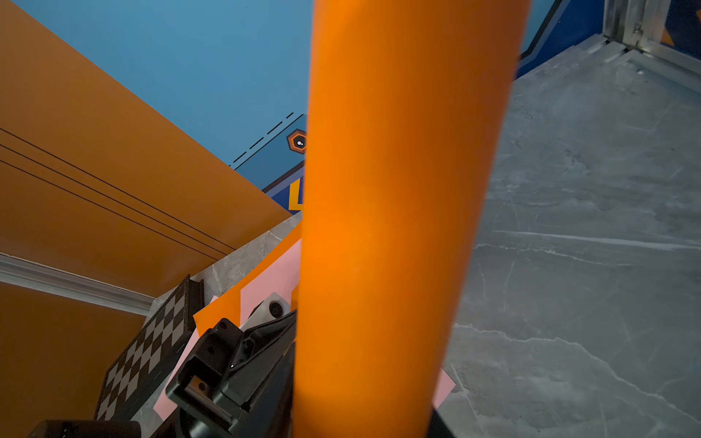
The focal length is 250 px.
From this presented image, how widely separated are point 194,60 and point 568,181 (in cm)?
47.6

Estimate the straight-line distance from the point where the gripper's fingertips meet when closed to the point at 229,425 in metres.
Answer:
0.163

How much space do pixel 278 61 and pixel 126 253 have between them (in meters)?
0.603

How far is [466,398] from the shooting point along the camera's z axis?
0.732 ft

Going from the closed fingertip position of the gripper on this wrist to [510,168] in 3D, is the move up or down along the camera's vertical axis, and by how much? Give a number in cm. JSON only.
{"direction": "up", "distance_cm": 10.3}

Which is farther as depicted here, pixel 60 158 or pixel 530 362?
pixel 60 158

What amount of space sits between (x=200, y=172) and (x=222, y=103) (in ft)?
0.476

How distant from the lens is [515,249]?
258mm

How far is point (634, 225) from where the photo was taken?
0.214 meters

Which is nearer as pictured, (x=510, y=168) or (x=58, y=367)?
(x=510, y=168)

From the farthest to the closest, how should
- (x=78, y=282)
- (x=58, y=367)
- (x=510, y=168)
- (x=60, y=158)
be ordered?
(x=78, y=282), (x=58, y=367), (x=60, y=158), (x=510, y=168)

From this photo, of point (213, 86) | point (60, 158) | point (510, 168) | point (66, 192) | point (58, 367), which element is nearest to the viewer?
point (510, 168)

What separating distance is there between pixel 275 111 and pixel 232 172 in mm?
151

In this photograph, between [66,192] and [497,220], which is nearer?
[497,220]

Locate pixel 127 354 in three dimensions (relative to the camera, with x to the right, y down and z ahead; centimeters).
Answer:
(-52.5, 32.1, 59.8)

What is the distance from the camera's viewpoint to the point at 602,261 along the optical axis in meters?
0.215

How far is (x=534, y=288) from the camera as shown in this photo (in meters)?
0.233

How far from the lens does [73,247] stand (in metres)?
0.584

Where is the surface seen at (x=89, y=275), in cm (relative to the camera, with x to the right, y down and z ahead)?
(-69.3, 15.8, 67.1)

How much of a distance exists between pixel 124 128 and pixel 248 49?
24.3 cm

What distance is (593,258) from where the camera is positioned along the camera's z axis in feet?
0.719

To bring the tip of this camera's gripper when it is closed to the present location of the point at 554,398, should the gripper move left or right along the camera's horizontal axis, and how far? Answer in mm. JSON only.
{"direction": "right", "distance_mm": 166}

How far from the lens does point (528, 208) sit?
0.270 metres

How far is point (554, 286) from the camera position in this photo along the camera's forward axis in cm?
22.6

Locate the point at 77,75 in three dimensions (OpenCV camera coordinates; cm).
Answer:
(-36.1, -17.6, 33.3)

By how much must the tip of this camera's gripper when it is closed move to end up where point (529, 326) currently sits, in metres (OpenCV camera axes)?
(0.169, 0.045, 0.127)

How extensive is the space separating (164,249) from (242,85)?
1.558ft
